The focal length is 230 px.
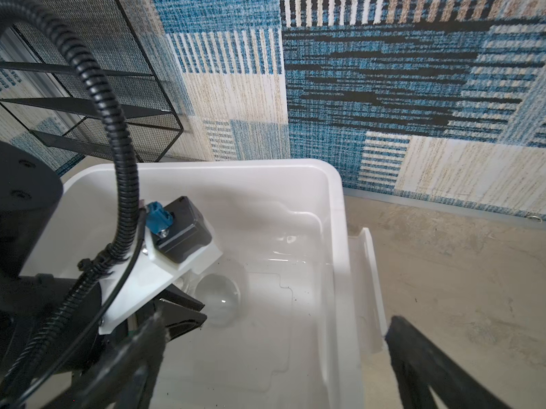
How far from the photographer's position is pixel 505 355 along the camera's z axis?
26.1 centimetres

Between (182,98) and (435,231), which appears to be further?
(182,98)

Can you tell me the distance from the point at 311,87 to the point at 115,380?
1.301 feet

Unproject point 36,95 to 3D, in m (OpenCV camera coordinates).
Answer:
(-0.601, -0.259, 0.591)

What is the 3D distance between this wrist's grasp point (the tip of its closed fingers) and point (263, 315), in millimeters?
245

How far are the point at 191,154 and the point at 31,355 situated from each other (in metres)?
0.515

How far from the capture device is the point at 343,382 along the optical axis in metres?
0.130

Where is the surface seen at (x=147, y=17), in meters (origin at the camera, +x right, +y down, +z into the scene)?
(-0.213, -0.299, 0.392)

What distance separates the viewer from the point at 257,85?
406 millimetres

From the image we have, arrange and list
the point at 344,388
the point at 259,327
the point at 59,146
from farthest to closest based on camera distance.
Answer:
the point at 59,146
the point at 259,327
the point at 344,388

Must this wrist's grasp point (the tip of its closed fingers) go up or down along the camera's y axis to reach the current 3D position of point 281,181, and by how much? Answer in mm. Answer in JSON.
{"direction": "up", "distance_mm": 75}

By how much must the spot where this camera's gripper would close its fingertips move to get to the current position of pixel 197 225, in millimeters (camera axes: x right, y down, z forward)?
(-49, -37, 54)

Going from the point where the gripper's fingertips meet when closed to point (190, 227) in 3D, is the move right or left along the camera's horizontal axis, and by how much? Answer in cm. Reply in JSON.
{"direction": "left", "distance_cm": 5.3}

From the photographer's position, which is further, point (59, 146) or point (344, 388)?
point (59, 146)

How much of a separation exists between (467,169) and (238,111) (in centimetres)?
41.2

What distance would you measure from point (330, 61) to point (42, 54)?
0.633 metres

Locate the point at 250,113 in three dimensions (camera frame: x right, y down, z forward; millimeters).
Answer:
(-44, -167, 451)

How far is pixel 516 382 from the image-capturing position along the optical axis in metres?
0.246

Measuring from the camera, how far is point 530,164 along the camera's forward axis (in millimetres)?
330

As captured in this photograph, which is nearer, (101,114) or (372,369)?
(101,114)

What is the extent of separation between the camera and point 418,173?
406mm

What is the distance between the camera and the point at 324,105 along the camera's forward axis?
38.6 cm

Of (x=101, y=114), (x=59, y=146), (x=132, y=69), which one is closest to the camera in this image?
(x=101, y=114)

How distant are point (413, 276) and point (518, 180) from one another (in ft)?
0.738

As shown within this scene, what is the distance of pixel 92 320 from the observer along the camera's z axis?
0.137 meters

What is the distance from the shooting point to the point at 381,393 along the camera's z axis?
25.6 centimetres

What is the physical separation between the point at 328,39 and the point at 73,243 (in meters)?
0.418
